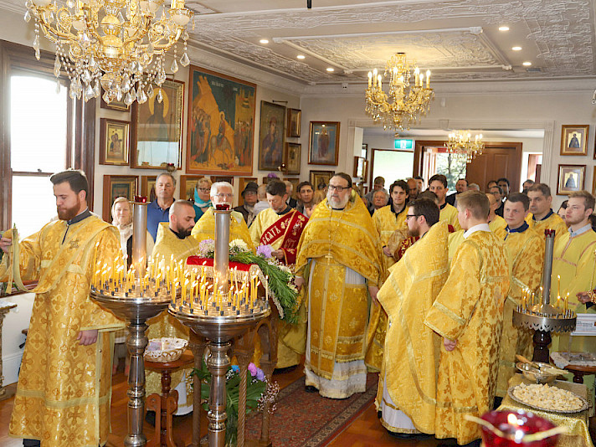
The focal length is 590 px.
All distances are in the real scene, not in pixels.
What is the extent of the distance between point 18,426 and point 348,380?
299cm

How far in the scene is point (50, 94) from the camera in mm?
6935

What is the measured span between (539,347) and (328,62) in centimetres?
703

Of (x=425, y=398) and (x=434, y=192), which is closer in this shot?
(x=425, y=398)

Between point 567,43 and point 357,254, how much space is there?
4632 mm

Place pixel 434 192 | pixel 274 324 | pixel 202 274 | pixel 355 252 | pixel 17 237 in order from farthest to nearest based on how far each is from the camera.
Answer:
1. pixel 434 192
2. pixel 355 252
3. pixel 274 324
4. pixel 17 237
5. pixel 202 274

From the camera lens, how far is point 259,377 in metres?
4.41

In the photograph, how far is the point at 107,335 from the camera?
14.4ft

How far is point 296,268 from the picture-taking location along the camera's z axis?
5914 millimetres

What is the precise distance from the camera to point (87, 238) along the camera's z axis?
4.09 metres

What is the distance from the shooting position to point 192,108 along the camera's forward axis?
946cm

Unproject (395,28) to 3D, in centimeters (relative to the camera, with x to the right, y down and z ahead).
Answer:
(125, -251, 755)

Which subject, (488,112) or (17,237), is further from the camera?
(488,112)

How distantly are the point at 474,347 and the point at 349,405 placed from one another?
5.55 feet

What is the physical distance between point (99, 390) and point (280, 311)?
1.40 meters

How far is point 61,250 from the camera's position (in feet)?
13.4

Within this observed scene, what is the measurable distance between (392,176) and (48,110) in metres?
15.6

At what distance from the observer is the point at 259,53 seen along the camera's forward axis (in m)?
9.58

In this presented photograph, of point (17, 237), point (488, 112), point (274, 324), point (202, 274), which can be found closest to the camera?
point (202, 274)

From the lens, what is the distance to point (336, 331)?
18.9 feet

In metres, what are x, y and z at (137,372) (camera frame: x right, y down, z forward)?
(-0.96, 0.89, 3.52)

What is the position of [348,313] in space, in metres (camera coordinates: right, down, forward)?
(0.50, 0.89, 5.79)

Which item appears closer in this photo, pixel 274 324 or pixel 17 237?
pixel 17 237
